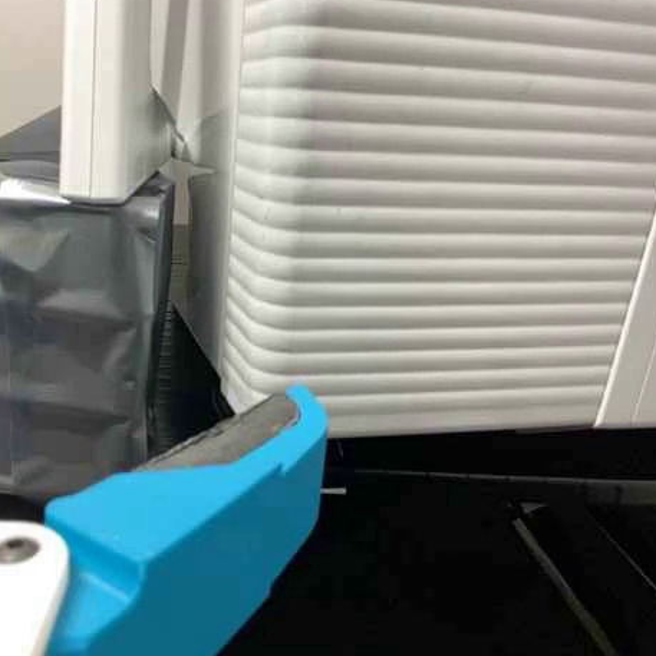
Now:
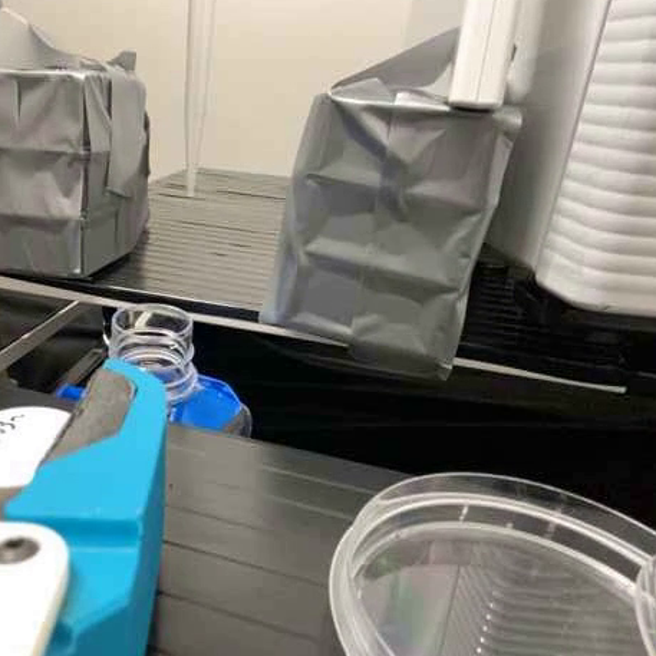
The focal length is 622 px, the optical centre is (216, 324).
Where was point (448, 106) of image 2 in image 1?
[66, 199]
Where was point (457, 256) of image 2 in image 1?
[120, 379]
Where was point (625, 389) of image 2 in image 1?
[345, 490]
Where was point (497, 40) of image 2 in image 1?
[105, 120]
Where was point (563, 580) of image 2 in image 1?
out of view
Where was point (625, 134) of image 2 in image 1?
[267, 232]
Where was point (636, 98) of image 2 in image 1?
[272, 189]
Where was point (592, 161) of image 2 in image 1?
[244, 261]
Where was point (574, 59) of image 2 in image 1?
[224, 130]
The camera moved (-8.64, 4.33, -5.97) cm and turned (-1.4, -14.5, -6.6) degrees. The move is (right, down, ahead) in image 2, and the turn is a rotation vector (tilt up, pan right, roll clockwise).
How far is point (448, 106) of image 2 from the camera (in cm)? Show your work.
Same point in image 1: (66, 199)
Lens distortion: small
Corrected for the turn = (66, 199) rotated by (1.4, 14.5, 6.6) degrees = (241, 179)
Disparity in x = 241 - 448 = -207 px
Pixels from centre = 241 - 216 = 25 px
Depth = (focal length * move right - pixels from centre * move ahead) / disparity = (622 * (-8.64) - 25 * (-5.97)) / (-207) = (-5374.08 - (-149.25)) / (-207) = -5224.83 / (-207) = 25.2 cm
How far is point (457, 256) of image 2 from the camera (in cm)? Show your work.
Same point in image 1: (120, 379)
Lens distortion: small
Corrected for the turn = (120, 379) rotated by (1.4, 14.5, 6.6) degrees = (273, 361)
Disparity in x = 273 - 457 = -184 px
Pixels from centre = 273 - 216 = 57 px
Depth = (focal length * move right - pixels from centre * move ahead) / disparity = (622 * (-8.64) - 57 * (-5.97)) / (-184) = (-5374.08 - (-340.29)) / (-184) = -5033.79 / (-184) = 27.4 cm
